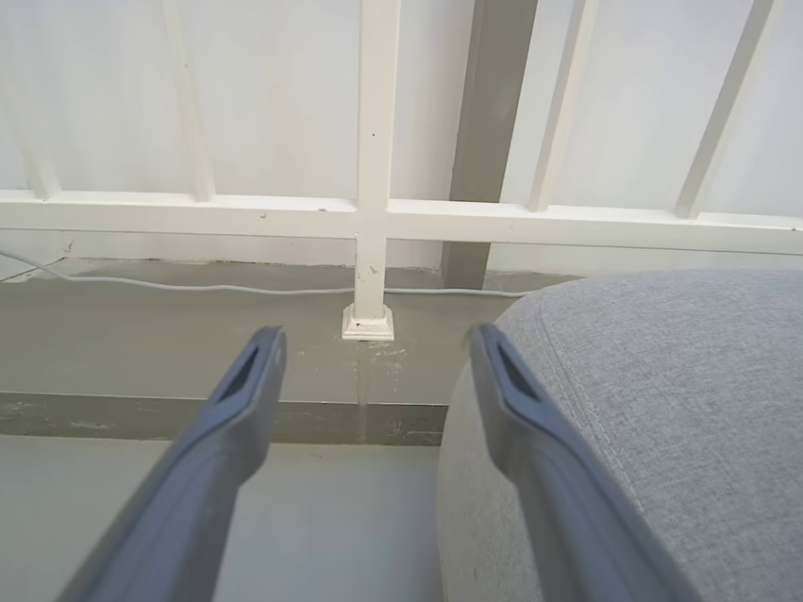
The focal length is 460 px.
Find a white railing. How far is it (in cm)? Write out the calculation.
Pixel: (43, 208)
Edges: (360, 38), (360, 339)
Span in pixels = 339 - 38 = 301 px
Physical span: about 36.4 cm
Distance = focal length * physical span / span in pixels = 460 * 36.4 / 301 = 55.6 cm
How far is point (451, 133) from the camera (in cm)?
76.1
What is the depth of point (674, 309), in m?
0.243
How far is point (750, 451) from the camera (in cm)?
16.7
